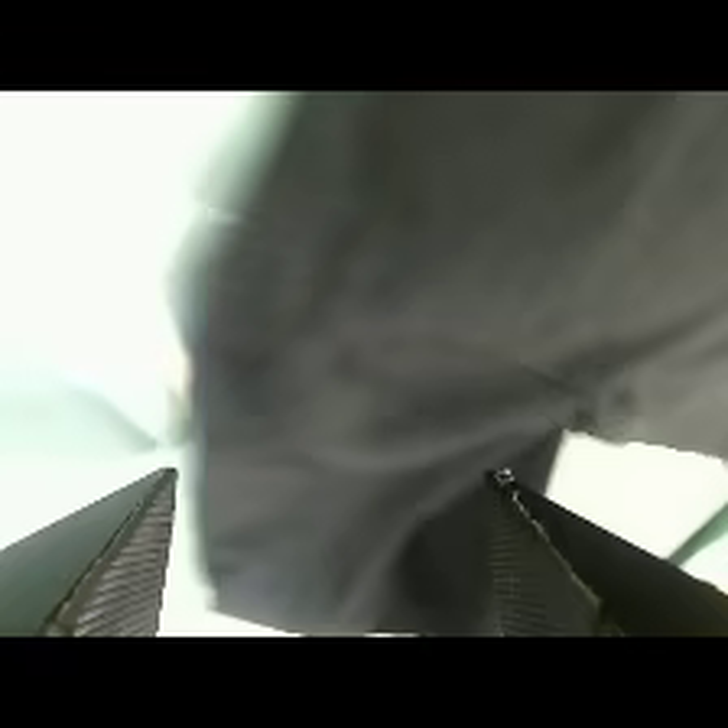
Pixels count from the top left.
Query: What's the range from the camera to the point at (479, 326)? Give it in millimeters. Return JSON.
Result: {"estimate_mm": 240}
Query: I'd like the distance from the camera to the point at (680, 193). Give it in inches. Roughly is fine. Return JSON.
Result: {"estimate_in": 10}
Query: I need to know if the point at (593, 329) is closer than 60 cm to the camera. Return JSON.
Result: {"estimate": true}
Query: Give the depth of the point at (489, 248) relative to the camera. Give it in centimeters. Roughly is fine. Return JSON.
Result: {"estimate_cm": 21}
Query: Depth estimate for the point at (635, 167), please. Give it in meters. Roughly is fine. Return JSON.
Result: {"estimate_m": 0.23}
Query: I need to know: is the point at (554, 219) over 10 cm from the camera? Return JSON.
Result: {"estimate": true}
